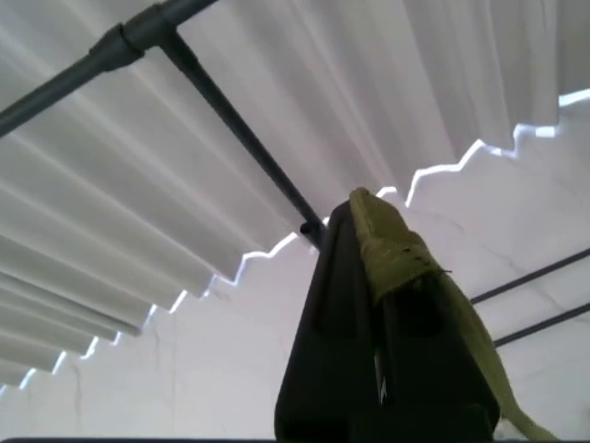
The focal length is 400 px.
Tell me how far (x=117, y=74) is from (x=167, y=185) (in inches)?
15.84

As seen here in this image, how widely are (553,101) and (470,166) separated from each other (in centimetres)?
34.2

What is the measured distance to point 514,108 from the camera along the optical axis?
4.287ft

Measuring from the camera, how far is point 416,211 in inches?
57.28

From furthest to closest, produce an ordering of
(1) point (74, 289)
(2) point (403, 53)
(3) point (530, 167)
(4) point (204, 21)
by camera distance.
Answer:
(1) point (74, 289), (3) point (530, 167), (2) point (403, 53), (4) point (204, 21)

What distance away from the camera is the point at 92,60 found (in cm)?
43.5

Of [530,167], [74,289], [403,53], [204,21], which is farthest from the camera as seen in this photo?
[74,289]

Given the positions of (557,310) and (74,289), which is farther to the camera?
(74,289)

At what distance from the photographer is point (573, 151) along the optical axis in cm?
127.0

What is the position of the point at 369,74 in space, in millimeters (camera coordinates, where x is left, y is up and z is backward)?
(-226, 438, -1166)

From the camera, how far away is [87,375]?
185.4 centimetres

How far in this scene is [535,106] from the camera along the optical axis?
1.31 metres

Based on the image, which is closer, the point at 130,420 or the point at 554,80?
the point at 554,80

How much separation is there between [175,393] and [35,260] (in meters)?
0.70

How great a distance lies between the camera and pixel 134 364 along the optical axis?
175.2cm

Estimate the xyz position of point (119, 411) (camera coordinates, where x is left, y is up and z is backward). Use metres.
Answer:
(0.705, -0.773, -1.661)

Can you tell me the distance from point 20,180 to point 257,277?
0.86 m

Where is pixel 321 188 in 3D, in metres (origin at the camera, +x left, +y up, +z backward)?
(-0.105, 0.121, -1.481)

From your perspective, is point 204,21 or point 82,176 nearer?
point 204,21

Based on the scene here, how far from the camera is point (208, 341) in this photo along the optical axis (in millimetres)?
1620

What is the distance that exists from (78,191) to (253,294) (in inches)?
28.65

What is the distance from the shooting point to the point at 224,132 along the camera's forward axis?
1.21 m

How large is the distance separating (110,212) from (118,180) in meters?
0.14
